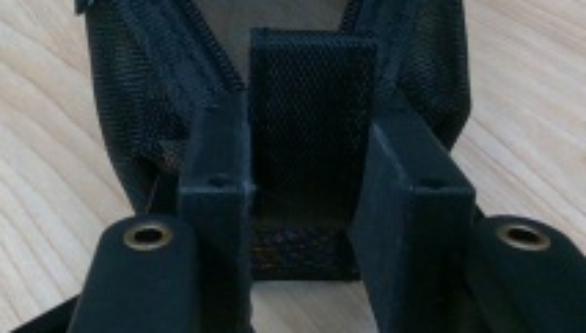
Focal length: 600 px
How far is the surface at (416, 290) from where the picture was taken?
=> ~8 centimetres
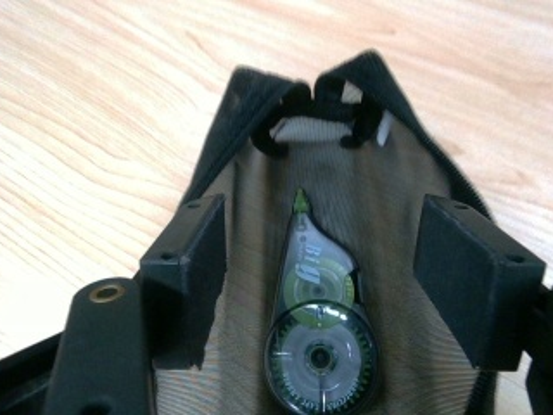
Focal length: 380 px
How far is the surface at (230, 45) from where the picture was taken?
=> ~24 centimetres
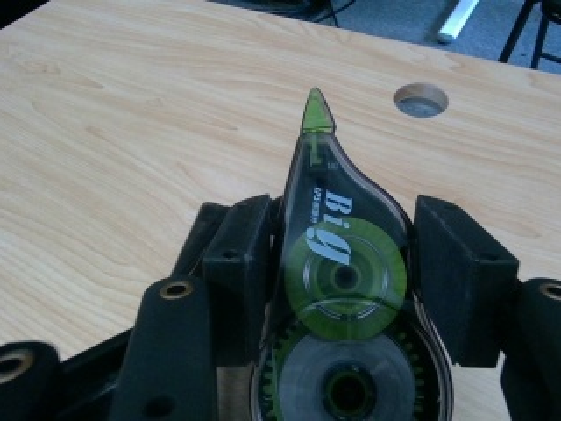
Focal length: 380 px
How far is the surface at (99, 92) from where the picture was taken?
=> ~42 centimetres
